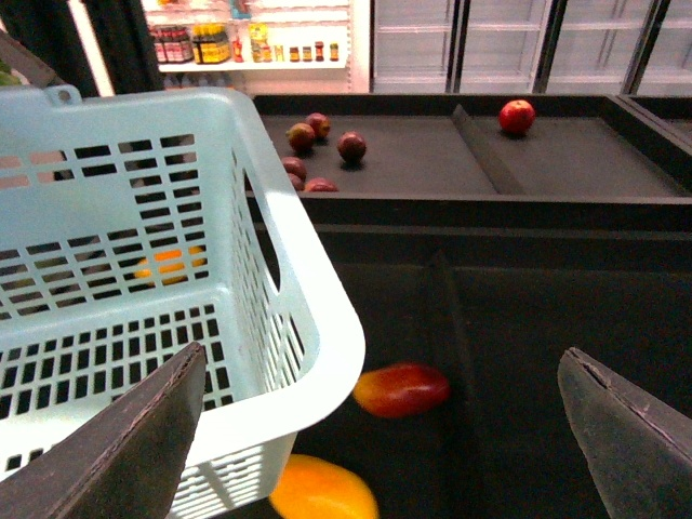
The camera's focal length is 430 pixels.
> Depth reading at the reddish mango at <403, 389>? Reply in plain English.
Depth: 49.9 cm.
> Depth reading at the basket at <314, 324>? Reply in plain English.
Depth: 17.9 cm.
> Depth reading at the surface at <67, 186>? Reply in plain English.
Depth: 32.9 cm.
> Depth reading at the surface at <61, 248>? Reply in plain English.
Depth: 35.5 cm.
